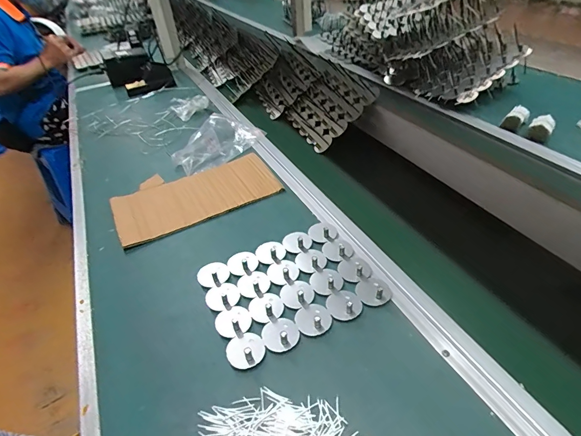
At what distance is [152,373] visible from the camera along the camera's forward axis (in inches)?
16.77

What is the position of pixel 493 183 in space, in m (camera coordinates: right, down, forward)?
(0.425, -0.073, 0.762)

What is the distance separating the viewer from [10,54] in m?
1.32

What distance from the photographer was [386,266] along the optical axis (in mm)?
520

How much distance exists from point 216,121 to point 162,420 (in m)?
0.66

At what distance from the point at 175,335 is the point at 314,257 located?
0.700ft

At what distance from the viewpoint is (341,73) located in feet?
2.84

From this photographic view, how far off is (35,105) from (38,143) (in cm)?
24.0

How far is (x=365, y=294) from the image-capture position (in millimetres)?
481

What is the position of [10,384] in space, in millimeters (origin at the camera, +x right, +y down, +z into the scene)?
(-1105, 656, 1436)

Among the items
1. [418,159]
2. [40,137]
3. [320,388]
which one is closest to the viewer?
[320,388]

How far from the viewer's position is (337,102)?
32.78 inches

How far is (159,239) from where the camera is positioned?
60.5 cm

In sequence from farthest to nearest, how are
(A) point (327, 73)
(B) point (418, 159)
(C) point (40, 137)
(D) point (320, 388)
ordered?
(C) point (40, 137) > (A) point (327, 73) > (B) point (418, 159) > (D) point (320, 388)

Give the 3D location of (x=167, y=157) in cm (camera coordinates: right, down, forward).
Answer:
(-27.4, -13.5, 81.2)

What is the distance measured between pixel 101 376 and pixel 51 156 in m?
1.44

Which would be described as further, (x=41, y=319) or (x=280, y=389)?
(x=41, y=319)

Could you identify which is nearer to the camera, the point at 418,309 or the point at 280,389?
the point at 280,389

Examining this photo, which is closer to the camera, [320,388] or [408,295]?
[320,388]

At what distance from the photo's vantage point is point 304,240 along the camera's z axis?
0.56 metres

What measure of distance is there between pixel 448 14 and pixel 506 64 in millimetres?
199

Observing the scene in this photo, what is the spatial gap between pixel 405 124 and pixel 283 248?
0.41 meters

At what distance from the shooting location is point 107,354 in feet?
1.48
